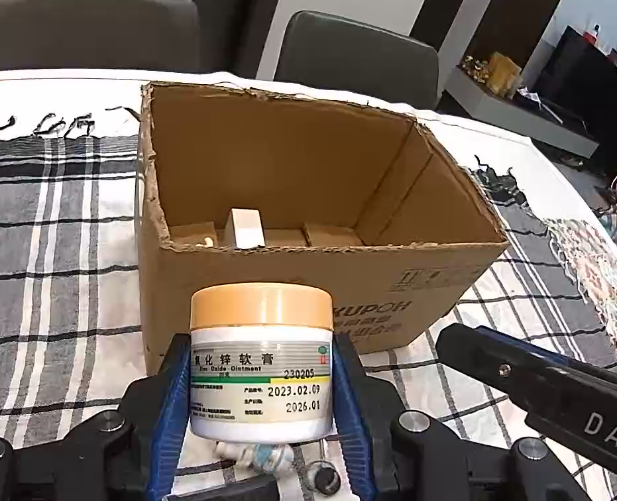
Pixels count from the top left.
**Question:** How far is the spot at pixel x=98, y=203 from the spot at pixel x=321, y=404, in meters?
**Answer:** 0.333 meters

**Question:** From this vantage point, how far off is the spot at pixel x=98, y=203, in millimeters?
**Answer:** 349 millimeters

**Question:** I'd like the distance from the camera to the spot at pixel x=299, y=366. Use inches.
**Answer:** 3.7 inches

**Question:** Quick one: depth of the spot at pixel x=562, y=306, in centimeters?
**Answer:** 50.5 centimeters

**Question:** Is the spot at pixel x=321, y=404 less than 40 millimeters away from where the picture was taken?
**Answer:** no

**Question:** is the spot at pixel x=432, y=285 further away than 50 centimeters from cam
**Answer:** no

